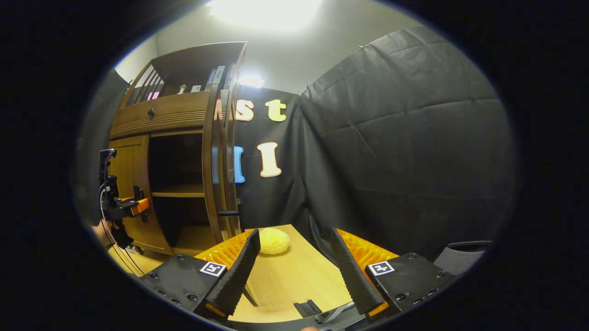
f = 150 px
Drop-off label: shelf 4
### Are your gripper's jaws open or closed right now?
The gripper's jaws are open.

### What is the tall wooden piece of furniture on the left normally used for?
storing things

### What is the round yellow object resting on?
the wooden table

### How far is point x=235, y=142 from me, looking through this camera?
around 117.1 cm

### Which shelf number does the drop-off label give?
The label gives shelf 4.

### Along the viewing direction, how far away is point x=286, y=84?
around 155.6 cm

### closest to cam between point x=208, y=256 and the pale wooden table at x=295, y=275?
point x=208, y=256

